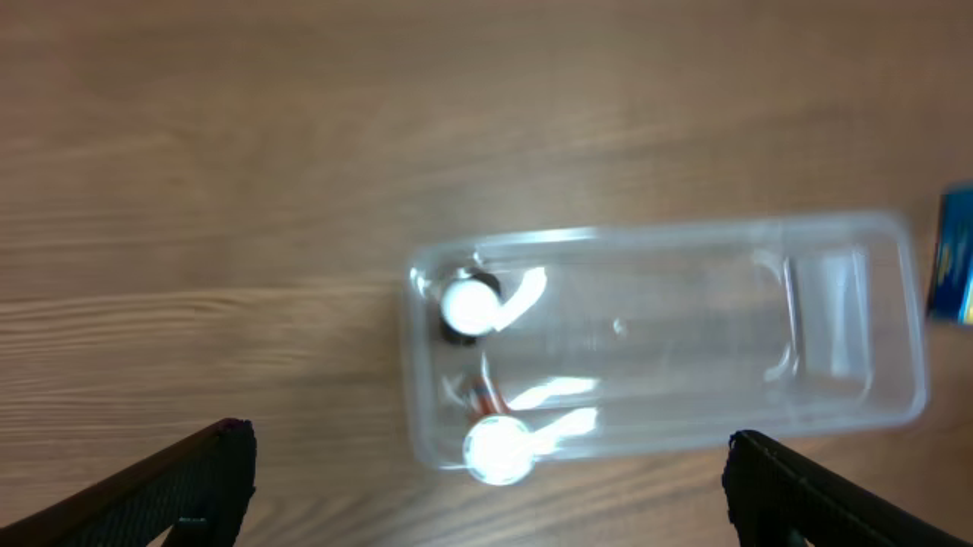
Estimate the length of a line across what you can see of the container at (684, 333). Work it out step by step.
Physical span ~ 17.7 cm
Edge pixels: (652, 227), (672, 448)
Apparent span = sqrt((672 - 652)**2 + (448 - 227)**2) = 222 px
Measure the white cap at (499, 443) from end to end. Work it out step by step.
Physical span ~ 3.4 cm
Edge pixels: (499, 415), (499, 485)
Apparent span = 485 - 415 = 70 px
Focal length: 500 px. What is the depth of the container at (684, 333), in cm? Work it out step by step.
Distance from the camera = focal length * physical span / apparent span = 500 * 17.7 / 222 = 39.9 cm
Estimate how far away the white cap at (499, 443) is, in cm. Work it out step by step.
Distance from the camera = focal length * physical span / apparent span = 500 * 3.4 / 70 = 24.3 cm
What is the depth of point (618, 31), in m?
0.409
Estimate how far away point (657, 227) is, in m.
0.401
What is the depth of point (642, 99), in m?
0.407
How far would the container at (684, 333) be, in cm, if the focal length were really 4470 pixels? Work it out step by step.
Distance from the camera = focal length * physical span / apparent span = 4470 * 17.7 / 222 = 356.4 cm
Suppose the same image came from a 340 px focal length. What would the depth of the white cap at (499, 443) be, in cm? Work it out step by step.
Distance from the camera = focal length * physical span / apparent span = 340 * 3.4 / 70 = 16.5 cm
